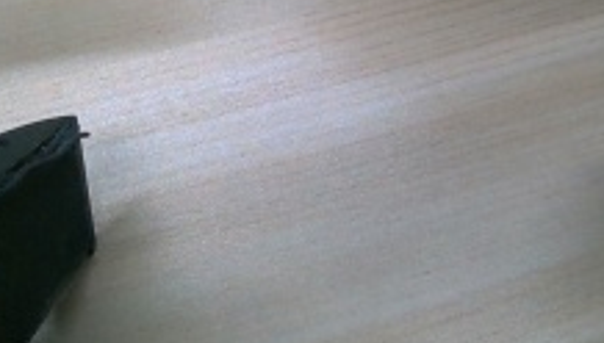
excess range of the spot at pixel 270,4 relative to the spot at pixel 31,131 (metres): 0.037
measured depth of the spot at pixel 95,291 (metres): 0.099
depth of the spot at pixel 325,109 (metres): 0.109
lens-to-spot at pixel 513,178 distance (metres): 0.103
